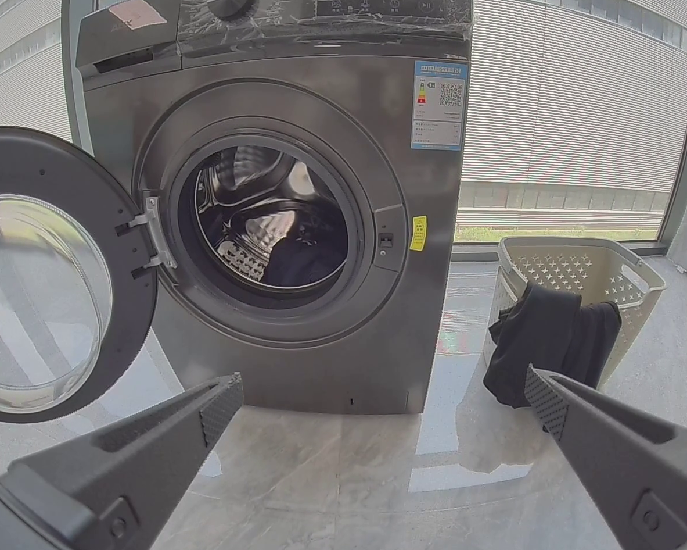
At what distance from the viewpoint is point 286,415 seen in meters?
0.705

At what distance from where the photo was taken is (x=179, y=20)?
0.281 m

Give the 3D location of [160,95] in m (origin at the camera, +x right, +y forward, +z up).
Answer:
(-0.264, 0.344, 0.238)

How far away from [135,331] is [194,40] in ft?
1.511

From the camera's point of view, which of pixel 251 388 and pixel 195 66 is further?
pixel 251 388

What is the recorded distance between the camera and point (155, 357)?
2.763 ft

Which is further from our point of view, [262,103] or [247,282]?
[247,282]

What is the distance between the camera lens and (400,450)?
2.024 ft

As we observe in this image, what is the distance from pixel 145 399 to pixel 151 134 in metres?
0.679

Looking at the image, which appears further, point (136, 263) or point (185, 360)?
point (185, 360)

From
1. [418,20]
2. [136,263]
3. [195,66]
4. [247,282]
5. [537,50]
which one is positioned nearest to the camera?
[418,20]

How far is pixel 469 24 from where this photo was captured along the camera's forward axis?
0.830 feet

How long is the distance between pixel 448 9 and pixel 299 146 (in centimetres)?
25.1

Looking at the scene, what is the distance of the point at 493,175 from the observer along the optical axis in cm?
111.7

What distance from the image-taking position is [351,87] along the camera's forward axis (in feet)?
1.049

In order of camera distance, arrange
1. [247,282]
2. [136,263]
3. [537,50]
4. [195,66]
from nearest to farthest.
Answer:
[195,66] → [136,263] → [247,282] → [537,50]

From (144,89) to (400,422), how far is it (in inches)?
31.62

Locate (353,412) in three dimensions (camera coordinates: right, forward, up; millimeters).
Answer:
(18, 680, -318)

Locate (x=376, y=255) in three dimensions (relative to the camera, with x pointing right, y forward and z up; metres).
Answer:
(0.049, 0.453, 0.029)

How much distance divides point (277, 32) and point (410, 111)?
190 millimetres

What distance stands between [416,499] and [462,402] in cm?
26.5

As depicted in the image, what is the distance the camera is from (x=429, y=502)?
515 millimetres

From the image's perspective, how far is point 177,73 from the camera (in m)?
0.325
